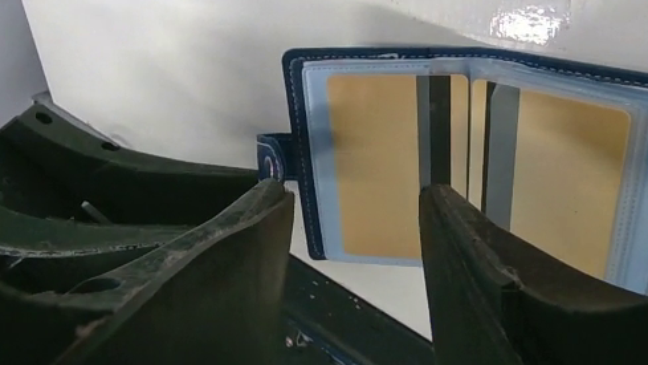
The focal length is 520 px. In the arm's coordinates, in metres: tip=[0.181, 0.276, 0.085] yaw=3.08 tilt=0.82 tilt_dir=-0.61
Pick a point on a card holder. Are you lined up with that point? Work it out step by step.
Card holder: at (594, 161)
Spot straight below the gripper: (470, 125)
Gap right in the image ≈ 0.043 m
Gap up in the image ≈ 0.001 m
Image right, in the arm's axes = (cos(yaw), sin(yaw)) = (cos(3.08), sin(3.08)) = (-0.998, 0.062)
Image up, in the arm's axes = (-sin(yaw), cos(yaw)) = (-0.062, -0.998)
Move = gap right * image right + gap up * image up = 0.043 * (-0.998, 0.062) + 0.001 * (-0.062, -0.998) = (-0.043, 0.002) m
Goal = tip + move = (0.181, 0.276) + (-0.043, 0.002) = (0.138, 0.278) m
Distance to move = sqrt((-0.043)^2 + 0.002^2) = 0.043 m
Lined up (within 0.02 m)? 0.043 >= 0.02, so no
